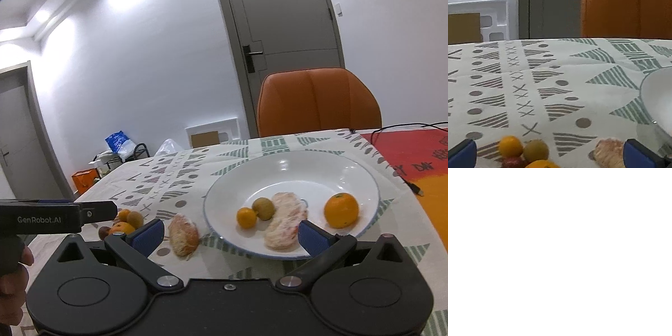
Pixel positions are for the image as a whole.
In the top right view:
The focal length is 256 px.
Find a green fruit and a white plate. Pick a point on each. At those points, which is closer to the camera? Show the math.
Green fruit: pixel (536, 149), depth: about 23.5 cm
White plate: pixel (666, 86), depth: about 33.3 cm
Compare the depths: 23.5 < 33.3
Closer: green fruit
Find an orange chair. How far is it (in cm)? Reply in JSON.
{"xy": [641, 0], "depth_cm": 77.8}
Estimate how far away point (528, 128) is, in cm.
27.9
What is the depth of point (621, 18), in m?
0.749
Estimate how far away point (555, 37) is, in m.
1.754
